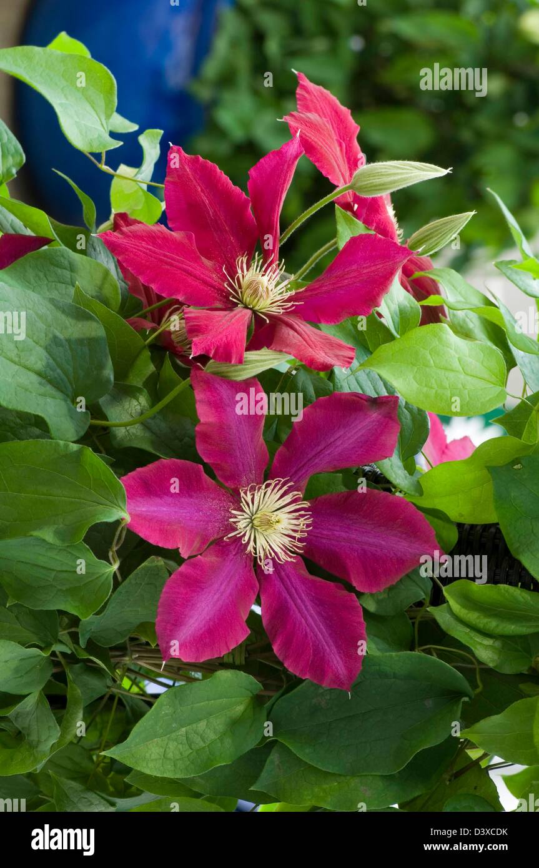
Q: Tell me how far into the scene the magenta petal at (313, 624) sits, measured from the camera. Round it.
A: 0.57 metres
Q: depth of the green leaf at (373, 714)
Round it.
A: 0.59 metres
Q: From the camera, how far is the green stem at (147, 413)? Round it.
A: 0.58 metres
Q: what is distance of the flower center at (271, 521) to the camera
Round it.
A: 0.59 metres
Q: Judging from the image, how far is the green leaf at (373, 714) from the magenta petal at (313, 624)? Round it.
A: 0.05 metres
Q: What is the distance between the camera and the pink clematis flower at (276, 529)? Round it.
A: 0.59 metres
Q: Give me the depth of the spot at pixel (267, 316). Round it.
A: 0.59 metres
